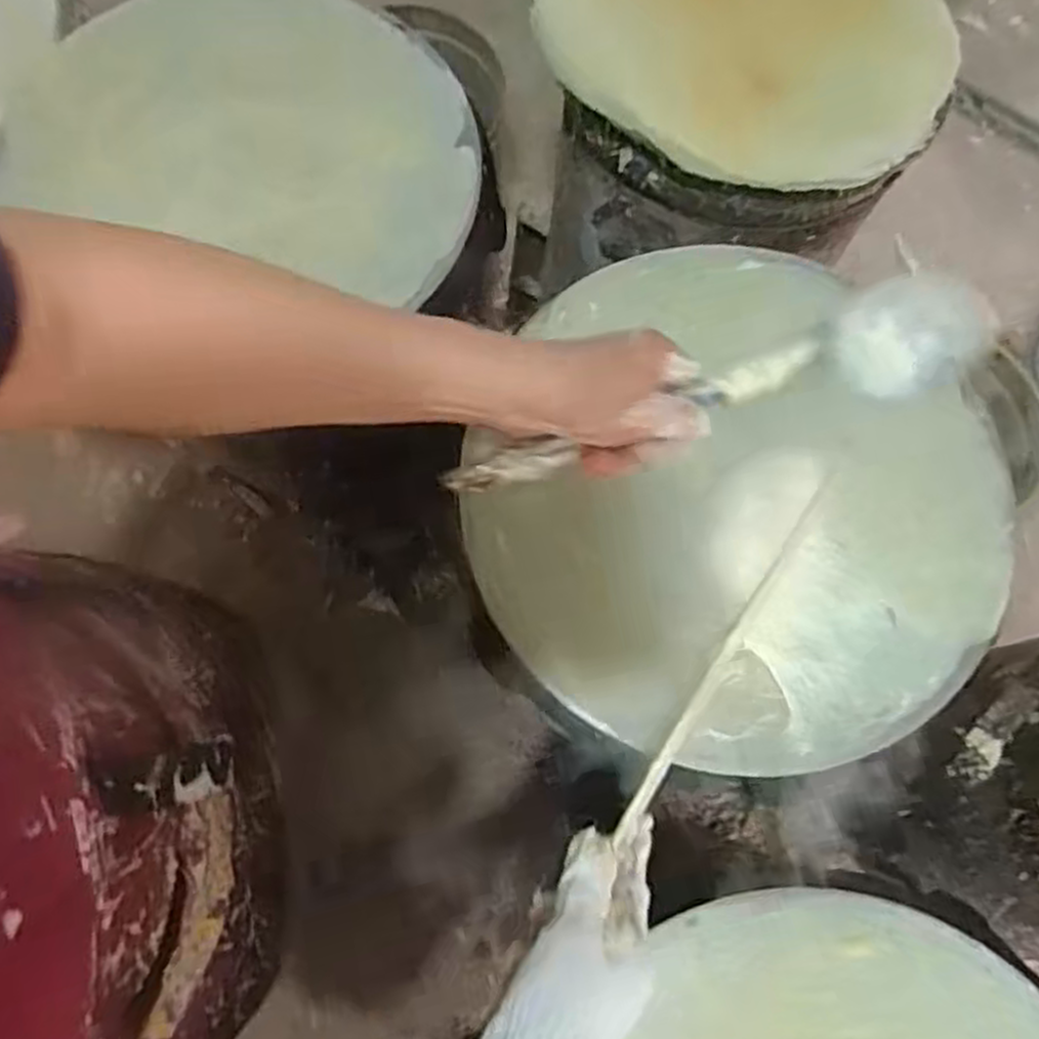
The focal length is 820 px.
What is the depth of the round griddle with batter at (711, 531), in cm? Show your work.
Edges: (458, 502), (1012, 502)
Actual size ≈ 39.1 cm
Size in pixels = 1012 - 458 = 554 px
Distance = focal length * actual size / size in pixels = 820 * 39.1 / 554 = 57.9 cm
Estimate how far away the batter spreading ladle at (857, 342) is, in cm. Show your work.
Edges: (450, 490), (967, 282)
Actual size ≈ 32.5 cm
Size in pixels = sqrt((967 - 450)^2 + (490 - 282)^2) = 557 px
Distance = focal length * actual size / size in pixels = 820 * 32.5 / 557 = 47.8 cm
